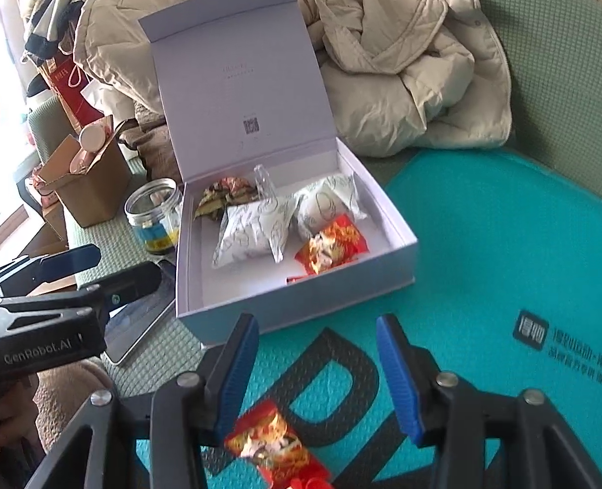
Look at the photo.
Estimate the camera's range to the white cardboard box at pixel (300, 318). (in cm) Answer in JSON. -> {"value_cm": 28.8}
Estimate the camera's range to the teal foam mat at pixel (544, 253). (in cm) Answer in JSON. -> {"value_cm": 28.7}
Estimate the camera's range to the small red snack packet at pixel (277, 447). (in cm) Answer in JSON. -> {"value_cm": 19.5}
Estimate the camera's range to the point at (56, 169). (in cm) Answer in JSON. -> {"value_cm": 42.0}
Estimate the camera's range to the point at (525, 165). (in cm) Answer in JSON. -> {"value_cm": 39.9}
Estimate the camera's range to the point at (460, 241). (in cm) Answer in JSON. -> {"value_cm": 32.3}
